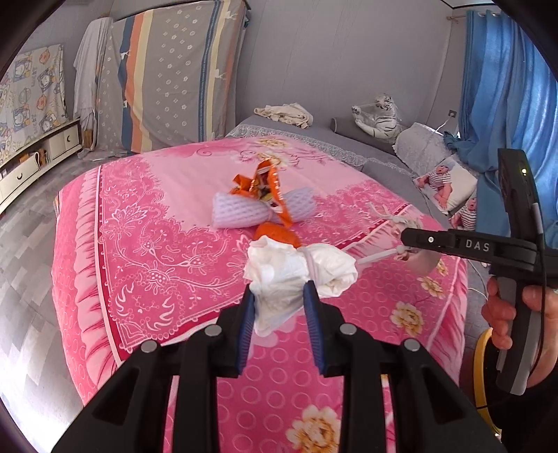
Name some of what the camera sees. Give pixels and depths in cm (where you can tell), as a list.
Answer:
- torn orange snack wrapper [267, 185]: 25.8 cm
- orange peel [279, 237]
- pink floral bedspread [146, 223]: 26.1 cm
- crumpled white tissue wad [296, 270]: 11.9 cm
- white foam fruit net [244, 211]

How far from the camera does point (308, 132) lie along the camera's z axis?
61.90 inches

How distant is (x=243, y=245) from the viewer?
273mm

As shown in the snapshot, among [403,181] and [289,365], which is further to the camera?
[403,181]

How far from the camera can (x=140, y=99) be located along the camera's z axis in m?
1.44

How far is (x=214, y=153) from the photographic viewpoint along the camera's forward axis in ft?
1.61

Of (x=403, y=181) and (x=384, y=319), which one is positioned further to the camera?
(x=403, y=181)

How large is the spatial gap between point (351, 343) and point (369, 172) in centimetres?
140.6

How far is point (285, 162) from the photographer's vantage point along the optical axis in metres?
0.52

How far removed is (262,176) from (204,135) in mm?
1834

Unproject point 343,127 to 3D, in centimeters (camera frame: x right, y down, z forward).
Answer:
(64.0, -109.5, 188.5)

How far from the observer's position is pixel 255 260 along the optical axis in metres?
0.12

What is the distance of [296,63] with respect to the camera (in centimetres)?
167.3

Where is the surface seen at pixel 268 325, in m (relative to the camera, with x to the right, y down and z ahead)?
(-0.006, 0.050, 0.115)

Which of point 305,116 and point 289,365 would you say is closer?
point 289,365

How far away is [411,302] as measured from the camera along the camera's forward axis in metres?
0.23

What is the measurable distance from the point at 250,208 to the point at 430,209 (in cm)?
110.3

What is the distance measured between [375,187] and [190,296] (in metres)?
0.50
